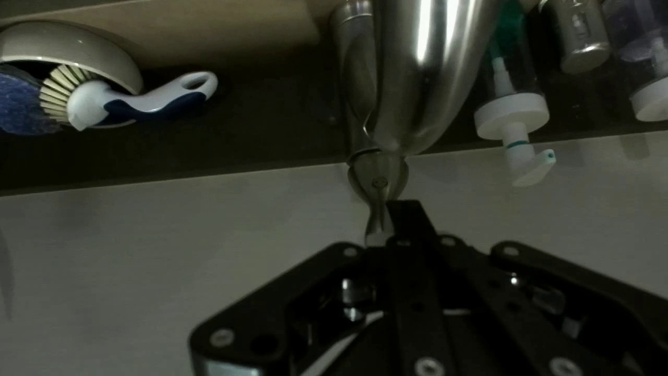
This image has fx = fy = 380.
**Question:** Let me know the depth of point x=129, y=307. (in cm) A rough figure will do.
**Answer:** The camera is 42 centimetres from point x=129, y=307.

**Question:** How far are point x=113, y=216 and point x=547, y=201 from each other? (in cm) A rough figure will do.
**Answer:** Roughly 48 centimetres in a straight line.

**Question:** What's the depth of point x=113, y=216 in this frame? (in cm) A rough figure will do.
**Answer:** Close to 44 centimetres.

